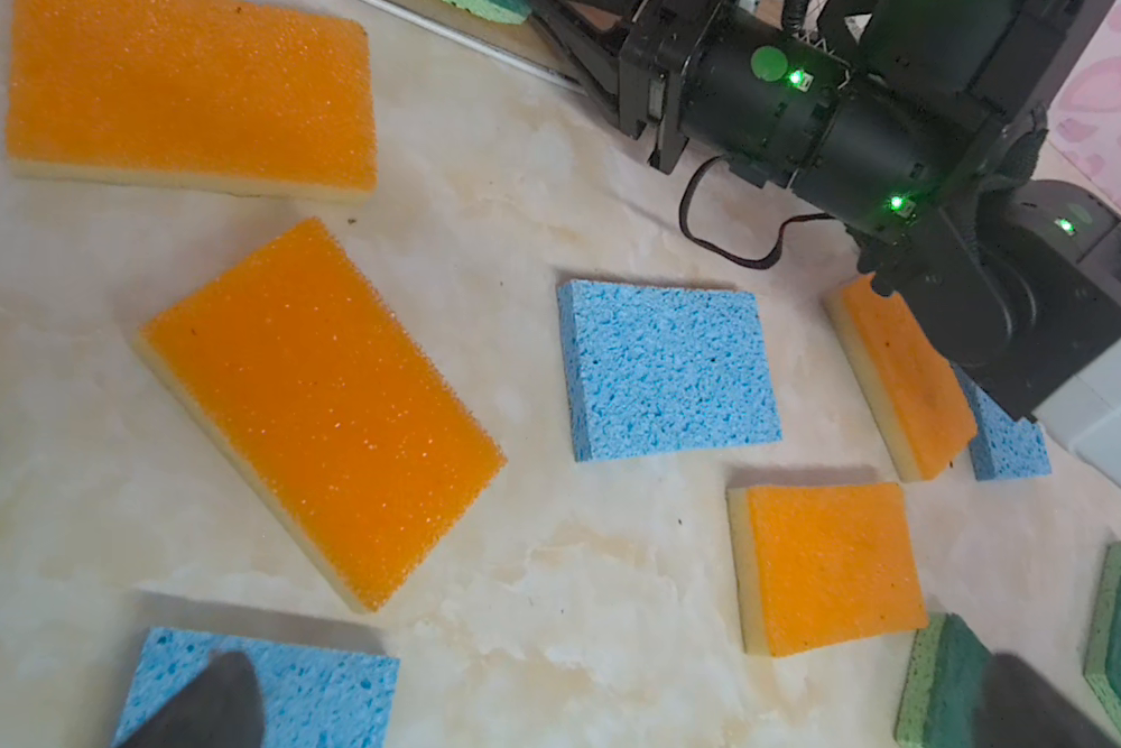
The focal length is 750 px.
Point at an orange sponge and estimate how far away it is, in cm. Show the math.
Location: (284, 353)
Opposite edges: (222, 275), (434, 545)
Span in the image = sqrt((434 - 222)**2 + (545 - 275)**2) = 343 px
Actual span ~ 11.3 cm
Depth = focal length * actual span / span in the image = 750 * 11.3 / 343 = 24.7 cm
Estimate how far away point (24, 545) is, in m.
0.217
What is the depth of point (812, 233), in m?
0.477
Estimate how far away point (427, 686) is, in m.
0.267
